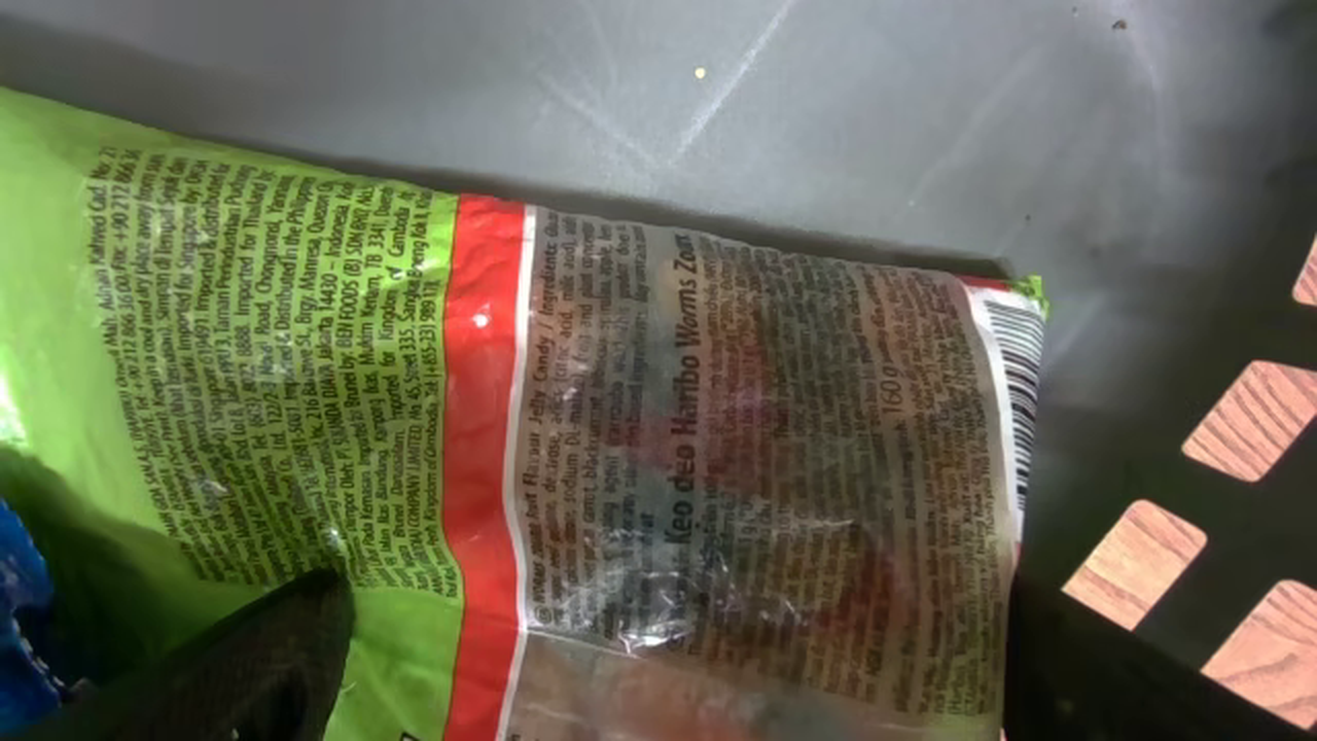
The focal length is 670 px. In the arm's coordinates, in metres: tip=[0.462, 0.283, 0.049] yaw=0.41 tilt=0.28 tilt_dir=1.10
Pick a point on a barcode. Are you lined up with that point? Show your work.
Barcode: pixel (1017, 322)
Spot straight below the gripper: (654, 609)
Error right in the image ≈ 0.052 m
Error up in the image ≈ 0.040 m
Image right, in the arm's axes = (cos(yaw), sin(yaw)) = (cos(0.41), sin(0.41)) = (0.917, 0.399)
Image up, in the arm's axes = (-sin(yaw), cos(yaw)) = (-0.399, 0.917)
Move = error right × image right + error up × image up = 0.052 × (0.917, 0.399) + 0.040 × (-0.399, 0.917) = (0.032, 0.057) m
Goal = tip + move = (0.462, 0.283) + (0.032, 0.057) = (0.494, 0.340) m
Distance to move = √(0.032² + 0.057²) = 0.065 m
Lined up (within 0.02 m)? 0.065 ≥ 0.02, so no
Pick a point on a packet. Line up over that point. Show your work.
Packet: pixel (638, 443)
Spot straight below the gripper: (654, 609)
Error right in the image ≈ -0.003 m
Error up in the image ≈ 0.028 m
Image right, in the arm's axes = (cos(yaw), sin(yaw)) = (cos(0.41), sin(0.41)) = (0.917, 0.399)
Image up, in the arm's axes = (-sin(yaw), cos(yaw)) = (-0.399, 0.917)
Move = error right × image right + error up × image up = -0.003 × (0.917, 0.399) + 0.028 × (-0.399, 0.917) = (-0.014, 0.024) m
Goal = tip + move = (0.462, 0.283) + (-0.014, 0.024) = (0.448, 0.307) m
Distance to move = √((-0.014)² + 0.024²) = 0.028 m
Already lined up (within 0.02 m)? 0.028 ≥ 0.02, so no
